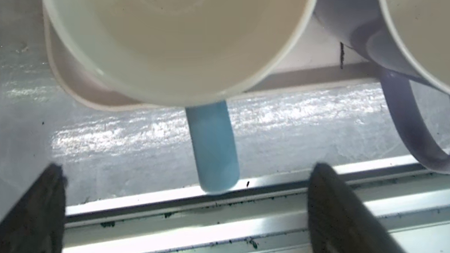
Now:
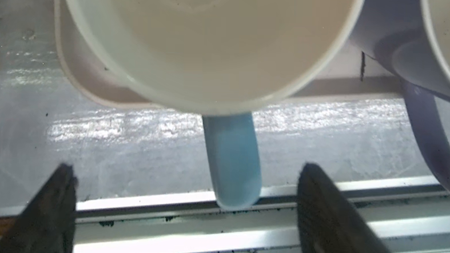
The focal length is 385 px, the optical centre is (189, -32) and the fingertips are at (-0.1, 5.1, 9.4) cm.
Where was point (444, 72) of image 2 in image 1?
[403, 53]
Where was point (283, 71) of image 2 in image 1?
[253, 61]
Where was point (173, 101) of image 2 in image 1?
[155, 98]
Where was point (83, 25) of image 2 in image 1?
[64, 34]
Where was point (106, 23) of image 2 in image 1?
[87, 31]
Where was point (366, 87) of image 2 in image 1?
[346, 74]
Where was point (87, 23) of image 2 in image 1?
[67, 31]
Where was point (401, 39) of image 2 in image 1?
[374, 27]
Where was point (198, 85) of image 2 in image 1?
[177, 81]
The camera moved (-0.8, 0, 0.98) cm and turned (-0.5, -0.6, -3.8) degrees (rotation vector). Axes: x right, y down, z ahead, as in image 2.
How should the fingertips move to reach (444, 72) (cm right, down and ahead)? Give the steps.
Match in image 1: (403, 53)
Lens distortion: small
Without the rotation = (403, 53) rotated by (0.5, 0.6, 3.8) degrees = (402, 64)
Shift in x = 402 − 444 = -42 px
Pixels from centre = 402 − 189 = 213 px
Depth = (focal length × move right − pixels from centre × move ahead) / shift = (385 × (-0.8) − 213 × 0.98) / (-42) = (-308 − 208.74) / (-42) = -516.74 / (-42) = 12.3 cm
Right of the camera ≈ 8.2 cm
Down from the camera ≈ 3.1 cm
From the fingertips = (right, down, depth) − fingertips = (8.2, 3.1, 12.3) − (-0.1, 5.1, 9.4) = (8.3, -2.0, 2.9) cm
Between the fingers? no
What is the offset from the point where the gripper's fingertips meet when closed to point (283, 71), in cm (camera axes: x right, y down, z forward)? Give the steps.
Match in image 1: (253, 61)
Lens distortion: small
Without the rotation = (253, 61) rotated by (0.5, 0.6, 3.8) degrees = (251, 62)
Shift in x = 251 − 283 = -32 px
Pixels from centre = 251 − 189 = 62 px
Depth = (focal length × move right − pixels from centre × move ahead) / shift = (385 × (-0.8) − 62 × 0.98) / (-32) = (-308 − 60.76) / (-32) = -368.76 / (-32) = 11.5 cm
Right of the camera ≈ 2.8 cm
Down from the camera ≈ 2.9 cm
From the fingertips = (right, down, depth) − fingertips = (2.8, 2.9, 11.5) − (-0.1, 5.1, 9.4) = (2.9, -2.2, 2.1) cm
Between the fingers? no
